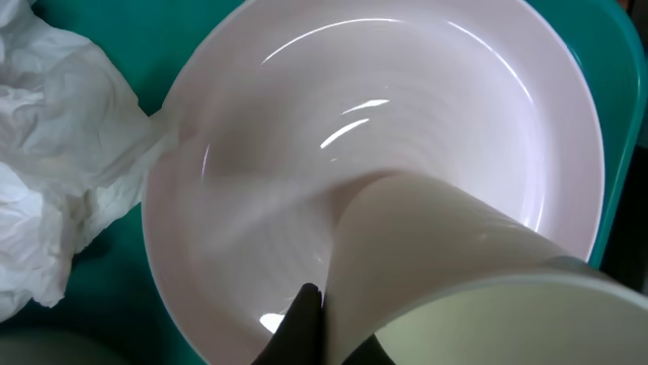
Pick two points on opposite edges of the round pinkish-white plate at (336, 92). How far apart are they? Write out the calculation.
Actual size ≈ 17.8 cm
Edge pixels: (143, 214), (582, 79)
Apparent size = sqrt((582 - 143)^2 + (214 - 79)^2) = 459 px
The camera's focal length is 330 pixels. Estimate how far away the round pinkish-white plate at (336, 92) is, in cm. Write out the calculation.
Distance = focal length * actual size / apparent size = 330 * 17.8 / 459 = 12.8 cm
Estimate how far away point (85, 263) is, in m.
0.133
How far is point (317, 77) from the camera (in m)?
0.130
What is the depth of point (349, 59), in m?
0.131
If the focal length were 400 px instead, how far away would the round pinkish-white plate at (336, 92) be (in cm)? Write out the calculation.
Distance = focal length * actual size / apparent size = 400 * 17.8 / 459 = 15.5 cm
